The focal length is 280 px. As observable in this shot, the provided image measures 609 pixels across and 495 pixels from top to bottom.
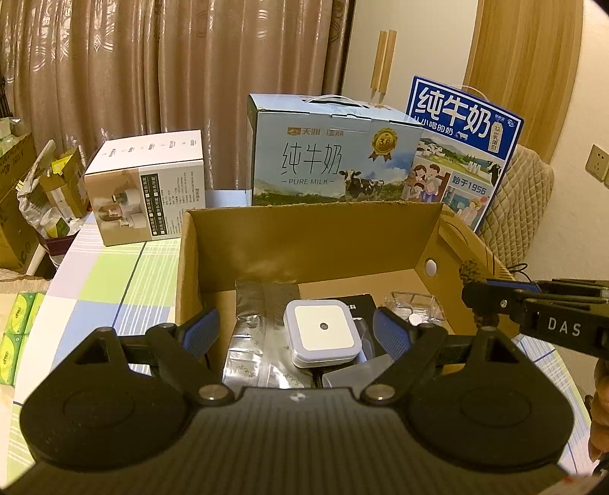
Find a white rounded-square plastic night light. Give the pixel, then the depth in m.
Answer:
[322,331], 0.244 m

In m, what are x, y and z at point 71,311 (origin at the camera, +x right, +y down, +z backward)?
(-0.305, 0.094, -0.285)

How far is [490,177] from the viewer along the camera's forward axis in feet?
1.463

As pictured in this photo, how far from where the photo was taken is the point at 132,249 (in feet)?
1.286

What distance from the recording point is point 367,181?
1.491 feet

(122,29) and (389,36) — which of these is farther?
(122,29)

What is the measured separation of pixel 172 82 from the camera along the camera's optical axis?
102.0cm

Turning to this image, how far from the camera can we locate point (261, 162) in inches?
15.28

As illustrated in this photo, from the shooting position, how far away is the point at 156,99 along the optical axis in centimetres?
104.2

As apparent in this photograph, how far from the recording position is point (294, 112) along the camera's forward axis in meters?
0.354

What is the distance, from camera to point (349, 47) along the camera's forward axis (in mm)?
1015

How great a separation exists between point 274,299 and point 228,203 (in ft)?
0.892

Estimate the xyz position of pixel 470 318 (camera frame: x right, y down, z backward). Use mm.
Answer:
(226, 101, -313)

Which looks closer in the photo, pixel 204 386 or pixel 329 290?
pixel 204 386

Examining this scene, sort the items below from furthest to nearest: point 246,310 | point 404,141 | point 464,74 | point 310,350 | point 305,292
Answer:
point 464,74 > point 404,141 > point 305,292 > point 246,310 > point 310,350

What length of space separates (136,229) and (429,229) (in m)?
0.436

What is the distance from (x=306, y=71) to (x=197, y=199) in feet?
3.272

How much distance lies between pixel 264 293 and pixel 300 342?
89 mm

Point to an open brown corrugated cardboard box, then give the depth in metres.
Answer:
(315, 236), 0.334 metres
